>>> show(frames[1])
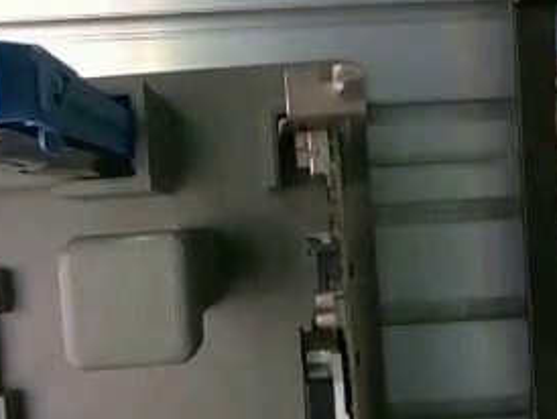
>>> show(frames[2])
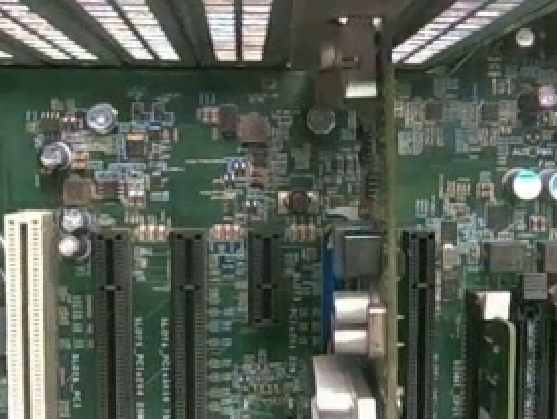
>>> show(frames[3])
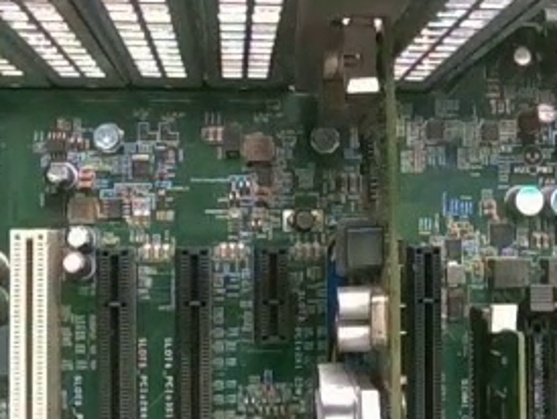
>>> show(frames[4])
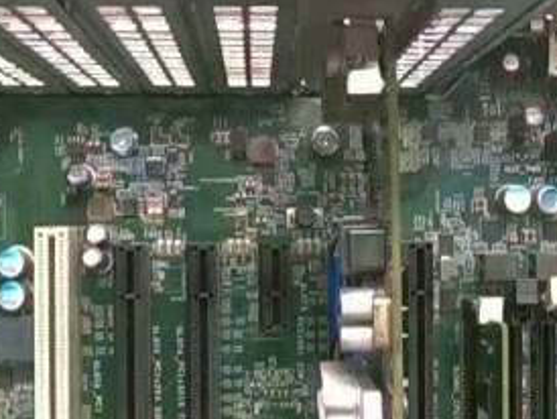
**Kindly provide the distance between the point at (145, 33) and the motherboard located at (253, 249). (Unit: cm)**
9.0

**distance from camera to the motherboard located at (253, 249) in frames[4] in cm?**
23.5

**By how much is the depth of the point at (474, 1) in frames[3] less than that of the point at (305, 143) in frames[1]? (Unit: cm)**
10.4

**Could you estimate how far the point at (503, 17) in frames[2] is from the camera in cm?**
14.1

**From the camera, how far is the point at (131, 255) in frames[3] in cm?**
21.3

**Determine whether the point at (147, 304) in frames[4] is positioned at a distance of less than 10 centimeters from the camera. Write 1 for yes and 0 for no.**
0

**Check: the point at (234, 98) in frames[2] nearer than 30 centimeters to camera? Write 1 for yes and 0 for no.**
1

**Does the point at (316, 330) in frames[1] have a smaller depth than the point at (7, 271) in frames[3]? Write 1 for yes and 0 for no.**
0

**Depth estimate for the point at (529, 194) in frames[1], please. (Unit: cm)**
29.8

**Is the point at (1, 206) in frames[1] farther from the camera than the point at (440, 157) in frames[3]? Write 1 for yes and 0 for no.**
1

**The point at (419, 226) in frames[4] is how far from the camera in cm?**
23.6

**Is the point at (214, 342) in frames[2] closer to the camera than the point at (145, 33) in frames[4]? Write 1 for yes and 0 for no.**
0

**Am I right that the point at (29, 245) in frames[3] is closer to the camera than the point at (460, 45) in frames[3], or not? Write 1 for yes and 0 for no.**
0

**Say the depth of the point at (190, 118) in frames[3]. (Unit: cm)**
21.9

